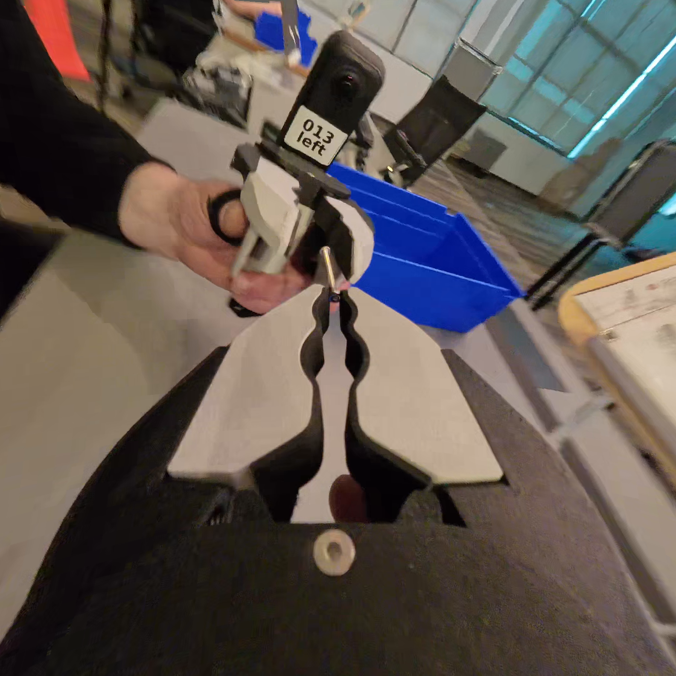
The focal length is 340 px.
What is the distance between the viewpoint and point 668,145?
1020 mm

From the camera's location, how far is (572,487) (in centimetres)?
6.6

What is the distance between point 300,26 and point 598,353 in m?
2.74

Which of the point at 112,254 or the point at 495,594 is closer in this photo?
the point at 495,594

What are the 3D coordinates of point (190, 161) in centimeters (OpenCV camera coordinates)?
(-22.7, -27.5, 50.2)

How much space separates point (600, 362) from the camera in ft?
0.92

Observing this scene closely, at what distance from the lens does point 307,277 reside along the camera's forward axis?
0.785 feet

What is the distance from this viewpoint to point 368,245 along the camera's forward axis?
0.597 feet

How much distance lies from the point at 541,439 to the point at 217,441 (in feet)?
0.22

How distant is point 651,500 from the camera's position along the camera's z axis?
468 millimetres

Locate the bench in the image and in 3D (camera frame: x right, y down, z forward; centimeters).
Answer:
(69, 345), at (-20.8, 0.3, 26.4)

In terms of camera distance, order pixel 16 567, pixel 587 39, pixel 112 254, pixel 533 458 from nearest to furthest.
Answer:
1. pixel 533 458
2. pixel 16 567
3. pixel 112 254
4. pixel 587 39

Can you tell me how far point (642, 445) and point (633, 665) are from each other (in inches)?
61.03

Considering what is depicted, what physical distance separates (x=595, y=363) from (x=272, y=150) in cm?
29.8

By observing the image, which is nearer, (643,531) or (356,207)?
(356,207)

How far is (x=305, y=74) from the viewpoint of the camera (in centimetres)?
155.4

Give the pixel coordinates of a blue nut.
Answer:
(335, 297)

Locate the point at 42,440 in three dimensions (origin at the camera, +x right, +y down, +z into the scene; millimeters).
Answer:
(-190, 63, 223)

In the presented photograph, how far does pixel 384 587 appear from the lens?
0.164 ft
